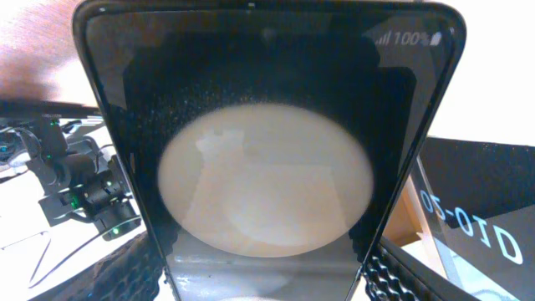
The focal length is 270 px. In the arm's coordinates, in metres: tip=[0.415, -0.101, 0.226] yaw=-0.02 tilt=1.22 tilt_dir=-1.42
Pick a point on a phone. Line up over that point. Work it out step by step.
Phone: at (268, 97)
Spot straight below the gripper: (265, 247)
Error right in the image ≈ 0.020 m
Error up in the image ≈ 0.033 m
Image right, in the arm's axes = (cos(yaw), sin(yaw)) = (cos(-0.02), sin(-0.02)) = (1.000, -0.020)
Image up, in the arm's axes = (-sin(yaw), cos(yaw)) = (0.020, 1.000)
Move = error right × image right + error up × image up = 0.020 × (1.000, -0.020) + 0.033 × (0.020, 1.000) = (0.021, 0.033) m
Goal = tip + move = (0.415, -0.101) + (0.021, 0.033) = (0.436, -0.068) m
Distance to move = √(0.021² + 0.033²) = 0.039 m
Lined up already (within 0.02 m)? 0.039 ≥ 0.02, so no
